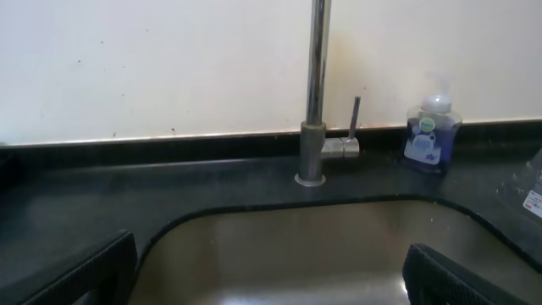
If this photo were mirrored top-to-bottom, would the soap bottle at pixel 432,135 appear on the right or left of the tap at pixel 318,93?
right
Which half of the photo could be discarded by mistake without losing the soap bottle at pixel 432,135, left or right?
left
